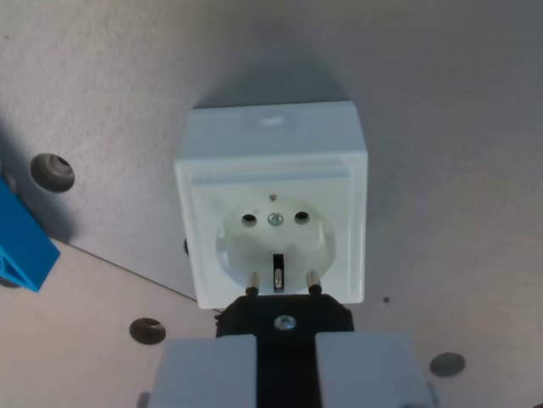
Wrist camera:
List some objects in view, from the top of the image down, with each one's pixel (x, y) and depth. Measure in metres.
1. white power socket: [256, 184]; 0.157 m
2. blue plastic part: [27, 256]; 0.207 m

